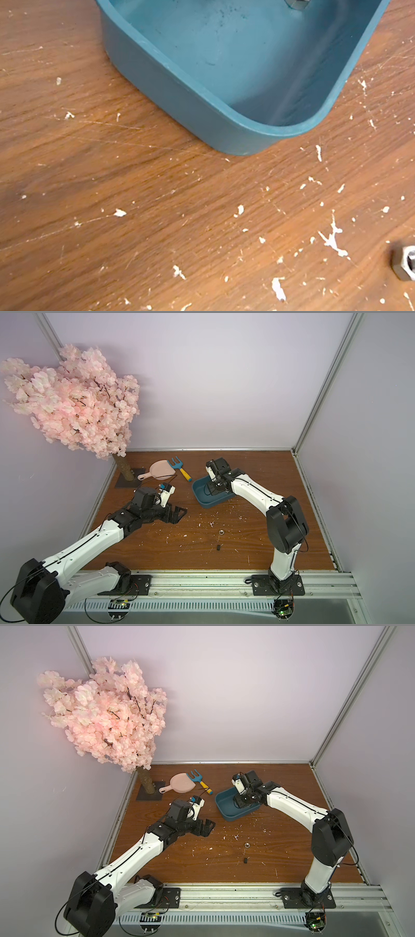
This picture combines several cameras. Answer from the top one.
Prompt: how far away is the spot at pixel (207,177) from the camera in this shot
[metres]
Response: 0.252 m.

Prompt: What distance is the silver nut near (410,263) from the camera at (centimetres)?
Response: 27.7 cm.

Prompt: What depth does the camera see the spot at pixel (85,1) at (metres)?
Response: 0.266 m.

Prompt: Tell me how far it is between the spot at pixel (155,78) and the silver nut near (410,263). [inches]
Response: 9.2 in.

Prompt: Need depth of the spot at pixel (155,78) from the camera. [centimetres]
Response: 21.7 cm.

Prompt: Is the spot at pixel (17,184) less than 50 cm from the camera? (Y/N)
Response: Y.

